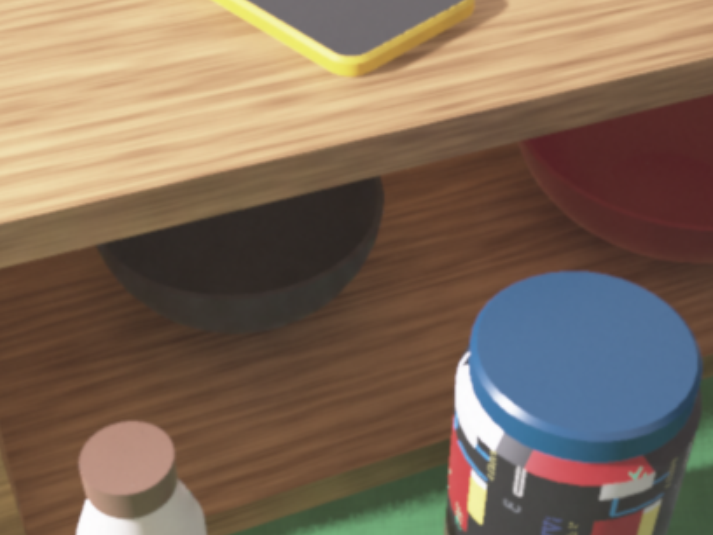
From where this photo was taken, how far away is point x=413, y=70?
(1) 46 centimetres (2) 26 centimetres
1
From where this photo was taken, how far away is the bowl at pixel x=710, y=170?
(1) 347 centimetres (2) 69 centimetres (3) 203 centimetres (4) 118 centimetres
2
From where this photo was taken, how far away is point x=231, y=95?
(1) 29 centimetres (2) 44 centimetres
2
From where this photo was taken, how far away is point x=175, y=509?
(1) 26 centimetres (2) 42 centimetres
2
